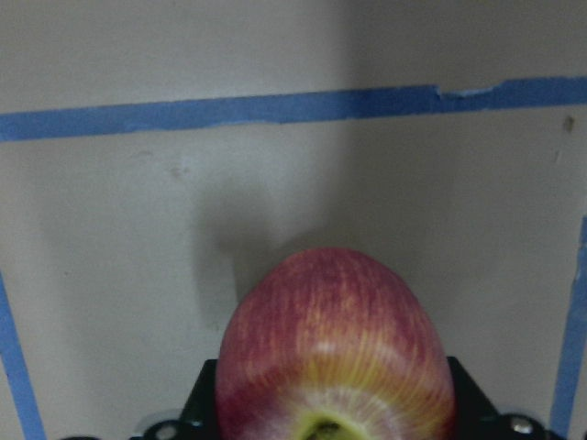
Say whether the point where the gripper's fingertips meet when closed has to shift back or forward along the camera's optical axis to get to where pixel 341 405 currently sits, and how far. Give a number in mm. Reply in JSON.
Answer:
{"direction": "back", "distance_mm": 32}

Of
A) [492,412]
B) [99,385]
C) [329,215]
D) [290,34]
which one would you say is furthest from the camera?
[99,385]

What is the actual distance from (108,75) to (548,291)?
0.19 metres

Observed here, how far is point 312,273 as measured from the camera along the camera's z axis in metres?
0.15

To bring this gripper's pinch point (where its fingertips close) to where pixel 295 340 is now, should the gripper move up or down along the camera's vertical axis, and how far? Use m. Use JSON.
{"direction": "up", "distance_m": 0.021}

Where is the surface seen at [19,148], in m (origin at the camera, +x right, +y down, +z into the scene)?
(-0.099, -0.026, 0.152)

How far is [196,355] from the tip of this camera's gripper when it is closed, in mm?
58

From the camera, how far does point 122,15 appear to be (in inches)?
5.48

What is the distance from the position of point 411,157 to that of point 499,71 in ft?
0.13

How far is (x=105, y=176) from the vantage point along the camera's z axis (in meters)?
0.16

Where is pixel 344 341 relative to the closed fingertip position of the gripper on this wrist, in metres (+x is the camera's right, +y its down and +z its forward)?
(0.002, -0.021, -0.030)

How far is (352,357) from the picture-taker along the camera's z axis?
0.422ft

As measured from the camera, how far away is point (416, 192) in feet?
0.52

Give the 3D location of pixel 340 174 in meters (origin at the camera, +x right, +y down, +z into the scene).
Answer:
(0.016, -0.017, 0.157)

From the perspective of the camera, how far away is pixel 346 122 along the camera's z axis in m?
0.15

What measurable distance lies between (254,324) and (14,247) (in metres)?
0.10

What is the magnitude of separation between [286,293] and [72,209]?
8.7 centimetres

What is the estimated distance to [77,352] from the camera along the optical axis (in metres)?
0.18

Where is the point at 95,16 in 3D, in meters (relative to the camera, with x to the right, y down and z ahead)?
(-0.066, -0.068, 0.139)

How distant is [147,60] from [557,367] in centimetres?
20.5

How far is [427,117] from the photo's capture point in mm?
151

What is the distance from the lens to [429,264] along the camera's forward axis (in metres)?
0.17

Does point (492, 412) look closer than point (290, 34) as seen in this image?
Yes

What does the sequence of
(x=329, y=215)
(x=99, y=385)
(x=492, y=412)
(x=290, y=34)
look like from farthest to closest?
(x=99, y=385)
(x=329, y=215)
(x=290, y=34)
(x=492, y=412)

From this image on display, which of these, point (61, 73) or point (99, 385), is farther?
point (99, 385)

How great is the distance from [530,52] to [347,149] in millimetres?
70
